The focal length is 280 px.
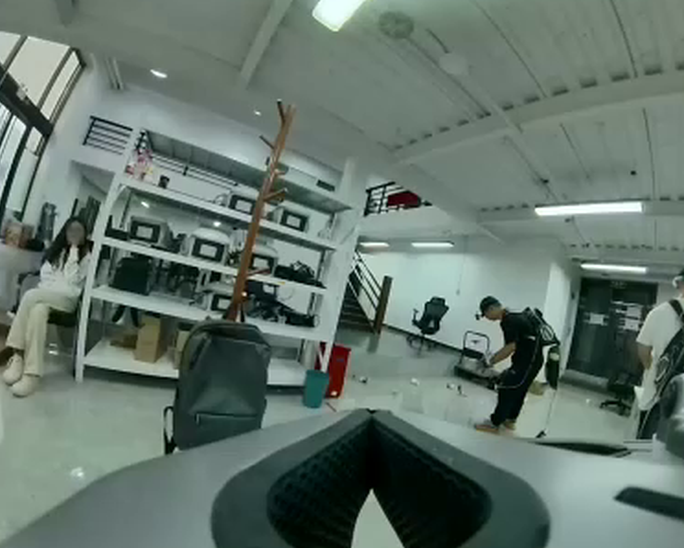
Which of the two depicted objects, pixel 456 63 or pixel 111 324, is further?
pixel 111 324

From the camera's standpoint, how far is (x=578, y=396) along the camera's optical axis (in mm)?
3934

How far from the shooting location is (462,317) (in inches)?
214.22

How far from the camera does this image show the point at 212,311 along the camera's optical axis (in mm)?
2103

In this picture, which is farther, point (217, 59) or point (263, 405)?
point (217, 59)

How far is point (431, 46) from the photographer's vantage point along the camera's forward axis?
1612 mm

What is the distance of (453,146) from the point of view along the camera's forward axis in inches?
98.48

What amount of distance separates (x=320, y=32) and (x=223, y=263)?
192.7 cm

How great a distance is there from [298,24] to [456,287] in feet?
17.661

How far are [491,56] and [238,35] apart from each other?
2011mm

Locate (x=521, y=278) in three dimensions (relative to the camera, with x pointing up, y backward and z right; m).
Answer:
(-0.076, -4.569, 3.336)

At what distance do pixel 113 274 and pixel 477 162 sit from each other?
148.82 inches

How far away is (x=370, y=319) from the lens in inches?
254.70

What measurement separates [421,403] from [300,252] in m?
2.163

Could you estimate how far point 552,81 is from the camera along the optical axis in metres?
1.483

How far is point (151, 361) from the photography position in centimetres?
181.8

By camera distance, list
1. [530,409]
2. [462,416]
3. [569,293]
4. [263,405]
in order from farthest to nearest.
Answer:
[569,293] → [530,409] → [462,416] → [263,405]

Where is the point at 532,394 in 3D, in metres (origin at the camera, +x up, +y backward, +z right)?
(-2.003, -3.752, 3.119)

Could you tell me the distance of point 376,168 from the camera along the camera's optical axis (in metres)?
3.217

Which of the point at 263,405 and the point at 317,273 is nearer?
the point at 263,405

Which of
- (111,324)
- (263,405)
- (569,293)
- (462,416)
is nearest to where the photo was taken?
(263,405)

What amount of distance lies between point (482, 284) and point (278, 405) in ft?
15.305

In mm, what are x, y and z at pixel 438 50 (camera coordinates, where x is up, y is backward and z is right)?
(1635, -1626, 670)
